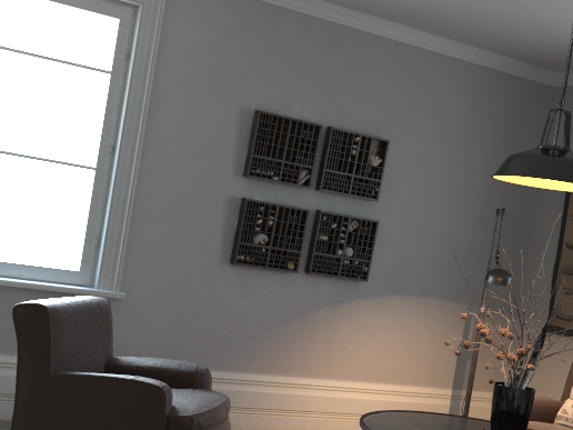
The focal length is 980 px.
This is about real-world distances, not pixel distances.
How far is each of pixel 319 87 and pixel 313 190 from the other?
2.17 ft

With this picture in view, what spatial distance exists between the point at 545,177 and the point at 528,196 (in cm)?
321

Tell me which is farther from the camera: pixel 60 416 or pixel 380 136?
pixel 380 136

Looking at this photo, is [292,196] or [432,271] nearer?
[292,196]

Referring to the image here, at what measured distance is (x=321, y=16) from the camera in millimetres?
6277

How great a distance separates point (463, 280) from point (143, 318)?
2.45 meters

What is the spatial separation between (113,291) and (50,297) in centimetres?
36

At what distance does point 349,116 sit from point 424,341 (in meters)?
1.69

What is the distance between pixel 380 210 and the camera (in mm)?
6630

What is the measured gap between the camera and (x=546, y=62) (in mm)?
6993

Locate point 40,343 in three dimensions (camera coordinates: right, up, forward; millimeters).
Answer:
(-1072, -561, 4249)

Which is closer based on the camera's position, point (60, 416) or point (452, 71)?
point (60, 416)

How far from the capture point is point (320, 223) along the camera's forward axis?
634 centimetres

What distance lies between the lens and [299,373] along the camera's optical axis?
6389mm

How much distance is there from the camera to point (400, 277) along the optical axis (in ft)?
22.2

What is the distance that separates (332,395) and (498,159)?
2.09 m

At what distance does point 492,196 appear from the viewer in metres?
7.13

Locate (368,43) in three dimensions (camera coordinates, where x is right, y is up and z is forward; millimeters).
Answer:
(532, 1118, 6492)

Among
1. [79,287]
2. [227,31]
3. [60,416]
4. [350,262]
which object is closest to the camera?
[60,416]

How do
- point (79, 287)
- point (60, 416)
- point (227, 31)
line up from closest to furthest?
point (60, 416) < point (79, 287) < point (227, 31)

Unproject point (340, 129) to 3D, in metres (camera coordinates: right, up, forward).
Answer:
(0.34, 0.55, 6.33)

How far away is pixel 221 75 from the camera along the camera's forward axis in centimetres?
596

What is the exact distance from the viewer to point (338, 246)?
639 centimetres
